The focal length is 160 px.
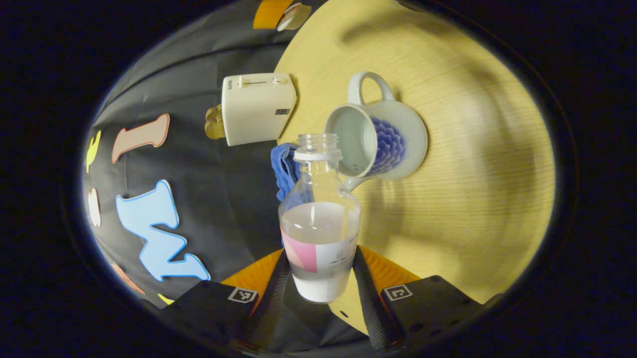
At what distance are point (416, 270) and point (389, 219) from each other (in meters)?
0.101

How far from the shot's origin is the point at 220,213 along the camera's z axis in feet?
1.341

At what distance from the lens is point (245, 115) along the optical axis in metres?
0.286

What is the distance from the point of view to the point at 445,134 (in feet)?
0.360

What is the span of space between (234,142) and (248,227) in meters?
0.291

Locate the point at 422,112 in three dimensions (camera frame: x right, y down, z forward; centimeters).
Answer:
(10.9, -8.2, 12.2)

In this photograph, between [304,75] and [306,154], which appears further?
[304,75]

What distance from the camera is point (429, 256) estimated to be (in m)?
0.144

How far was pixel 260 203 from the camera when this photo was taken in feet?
1.528

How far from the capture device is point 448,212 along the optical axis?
0.123 metres

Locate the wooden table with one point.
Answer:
[473, 199]

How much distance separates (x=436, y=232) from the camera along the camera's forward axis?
0.137m

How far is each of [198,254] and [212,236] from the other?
0.101 metres

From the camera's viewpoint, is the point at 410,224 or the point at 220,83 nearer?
the point at 410,224

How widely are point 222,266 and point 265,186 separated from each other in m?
0.348

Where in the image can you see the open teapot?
[393, 144]

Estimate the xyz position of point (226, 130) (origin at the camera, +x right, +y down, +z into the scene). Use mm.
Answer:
(-212, -139, 311)

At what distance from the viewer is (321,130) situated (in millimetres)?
292

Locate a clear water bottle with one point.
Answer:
[318,223]

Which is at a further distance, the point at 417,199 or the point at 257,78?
the point at 257,78
